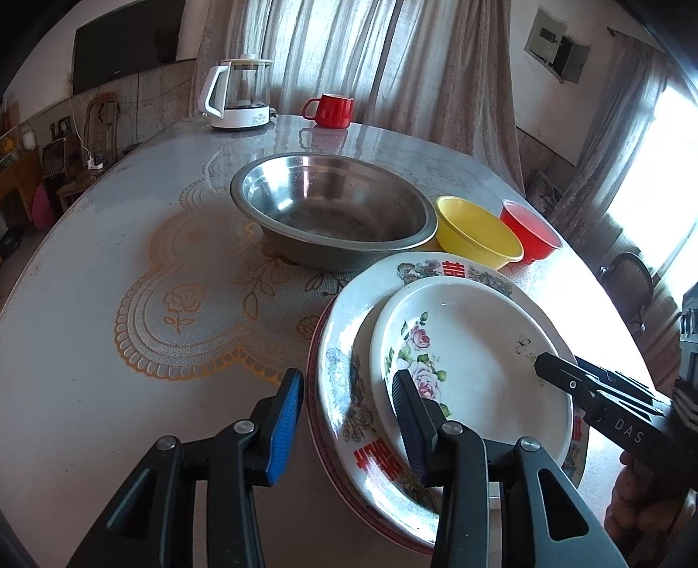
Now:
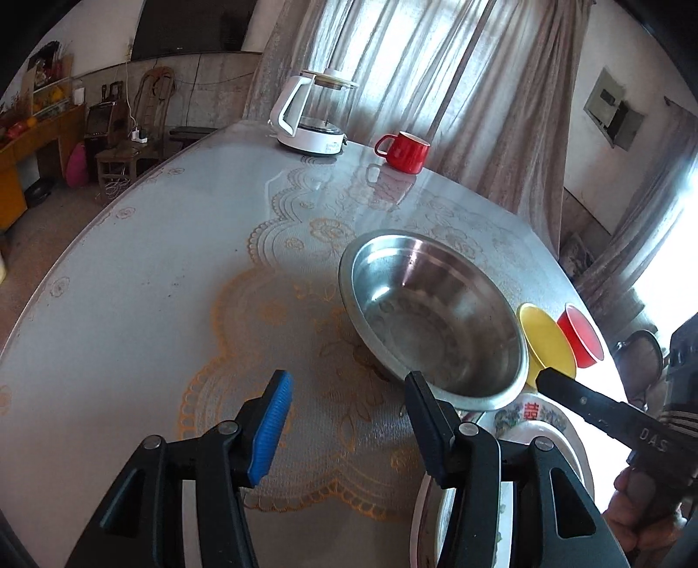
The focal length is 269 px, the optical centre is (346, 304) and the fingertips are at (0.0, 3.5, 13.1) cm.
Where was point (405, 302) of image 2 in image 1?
[316, 211]
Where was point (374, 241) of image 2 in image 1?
[265, 164]
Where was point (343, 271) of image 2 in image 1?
[232, 182]
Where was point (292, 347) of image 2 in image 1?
[208, 253]
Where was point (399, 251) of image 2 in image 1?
[292, 168]
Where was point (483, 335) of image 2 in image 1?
[383, 207]
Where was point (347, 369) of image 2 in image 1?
[255, 261]
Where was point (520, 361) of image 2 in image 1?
[425, 219]
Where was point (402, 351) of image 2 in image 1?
[306, 232]
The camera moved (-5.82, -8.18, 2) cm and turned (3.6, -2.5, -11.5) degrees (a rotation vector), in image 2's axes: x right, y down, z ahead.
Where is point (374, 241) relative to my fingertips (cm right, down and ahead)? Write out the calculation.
In image 1: (265, 164)
Lens distortion: too large to triangulate
Depth by eye ≈ 21.3 cm
Right of the camera = (x - centre x) × depth / focal length = (374 - 346) × 21.3 / 269 = 2.2 cm
Down from the camera = (y - centre y) × depth / focal length = (241 - 304) × 21.3 / 269 = -5.0 cm
Offset = (right, down, depth) - fingertips = (2.2, -5.0, 21.3) - (0.0, 3.5, 13.1) = (2.2, -8.5, 8.2) cm
Between the fingers? no
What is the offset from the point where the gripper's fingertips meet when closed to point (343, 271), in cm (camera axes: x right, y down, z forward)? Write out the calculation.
In image 1: (232, 182)
Lens distortion: too large to triangulate
Depth by eye ≈ 17.6 cm
Right of the camera = (x - centre x) × depth / focal length = (343 - 346) × 17.6 / 269 = -0.2 cm
Down from the camera = (y - centre y) × depth / focal length = (271 - 304) × 17.6 / 269 = -2.2 cm
Offset = (right, down, depth) - fingertips = (-0.2, -2.2, 17.6) - (0.0, 3.5, 13.1) = (-0.2, -5.7, 4.5) cm
Between the fingers? no
